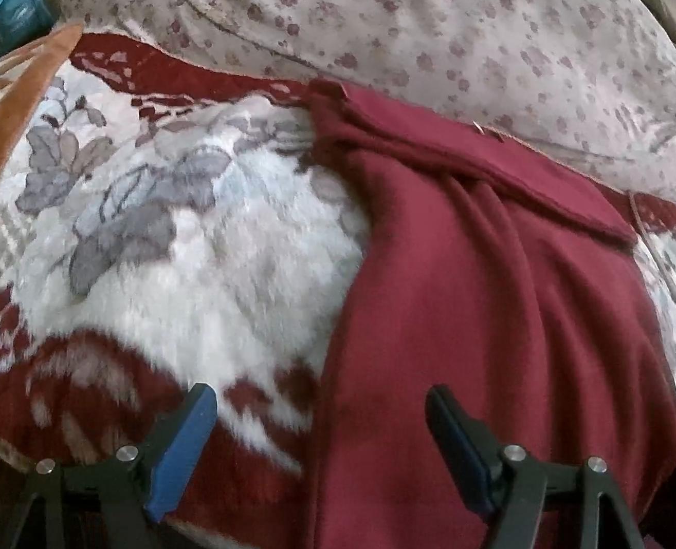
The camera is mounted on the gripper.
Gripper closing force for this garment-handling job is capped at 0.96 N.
Give me the depth of the furry white-and-red floral blanket seen at column 202, row 265. Report lengths in cm. Return JSON.
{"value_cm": 16.2}
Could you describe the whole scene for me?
A dark red garment is spread out on a fluffy blanket with a floral design. Behind it lies pale fabric with a small print, and two dark gripper fingers reach in from the bottom of the view.
Find the depth of the surface at column 254, row 227. Report lengths in cm. Return JSON.
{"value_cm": 18.2}
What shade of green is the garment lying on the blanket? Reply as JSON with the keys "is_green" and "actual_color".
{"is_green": false, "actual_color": "dark red"}
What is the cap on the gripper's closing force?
0.96 N
Check whether the distance from the camera to the dark red garment seen at column 479, row 317 exceeds 10 cm. Return JSON.
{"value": true}
Say the depth of the surface at column 315, row 469. Report lengths in cm. Return JSON.
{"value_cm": 11.2}
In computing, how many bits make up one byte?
Eight bits
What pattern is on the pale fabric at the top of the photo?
Small pinkish-purple flowers
